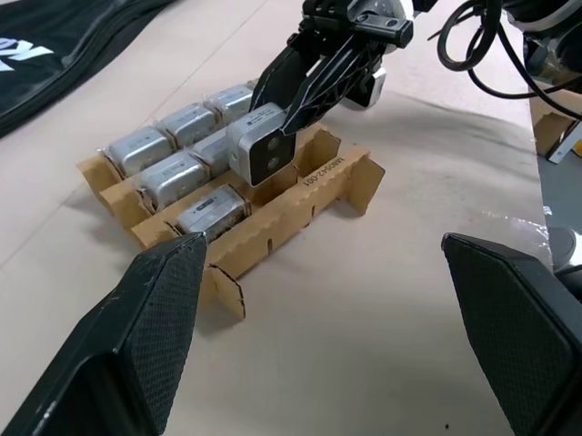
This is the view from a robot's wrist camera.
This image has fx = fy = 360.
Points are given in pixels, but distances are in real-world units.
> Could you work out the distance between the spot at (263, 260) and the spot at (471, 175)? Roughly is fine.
21 cm
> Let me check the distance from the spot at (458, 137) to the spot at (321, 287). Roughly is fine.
23 cm
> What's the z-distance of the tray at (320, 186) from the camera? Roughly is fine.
26 cm
